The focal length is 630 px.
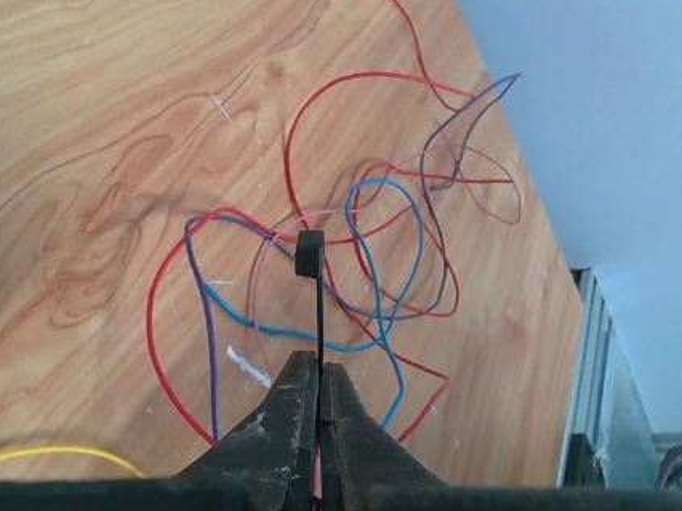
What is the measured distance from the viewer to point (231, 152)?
0.25 meters

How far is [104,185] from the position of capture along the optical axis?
7.79 inches

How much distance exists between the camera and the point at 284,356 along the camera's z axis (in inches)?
9.86

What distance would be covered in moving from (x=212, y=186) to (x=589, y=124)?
45.7 cm

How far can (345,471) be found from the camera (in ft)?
0.26

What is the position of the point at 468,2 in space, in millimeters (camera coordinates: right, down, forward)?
(110, -219, 557)

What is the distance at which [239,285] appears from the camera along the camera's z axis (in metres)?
0.24

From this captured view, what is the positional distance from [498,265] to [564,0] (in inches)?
9.47

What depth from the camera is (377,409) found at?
0.30 metres

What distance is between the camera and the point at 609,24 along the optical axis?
534 millimetres

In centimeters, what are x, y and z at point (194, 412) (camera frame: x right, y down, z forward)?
(-5.0, 5.3, 20.8)

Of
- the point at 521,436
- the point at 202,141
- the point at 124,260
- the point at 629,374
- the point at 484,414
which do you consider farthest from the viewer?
the point at 629,374

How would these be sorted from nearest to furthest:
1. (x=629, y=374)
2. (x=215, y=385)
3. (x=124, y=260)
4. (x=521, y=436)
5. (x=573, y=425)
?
1. (x=124, y=260)
2. (x=215, y=385)
3. (x=521, y=436)
4. (x=573, y=425)
5. (x=629, y=374)

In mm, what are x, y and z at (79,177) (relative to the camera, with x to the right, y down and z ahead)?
(-81, -24, 191)

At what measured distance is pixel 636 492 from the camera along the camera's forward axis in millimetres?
34

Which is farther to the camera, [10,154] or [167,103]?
[167,103]

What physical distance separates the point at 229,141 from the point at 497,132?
1.045 feet

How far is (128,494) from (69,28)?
0.662 ft

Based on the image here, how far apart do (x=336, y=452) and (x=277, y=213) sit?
0.19 m

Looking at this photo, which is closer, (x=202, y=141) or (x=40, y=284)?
(x=40, y=284)

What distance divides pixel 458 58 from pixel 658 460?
60.3 cm

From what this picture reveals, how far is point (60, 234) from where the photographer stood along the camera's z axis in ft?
0.59
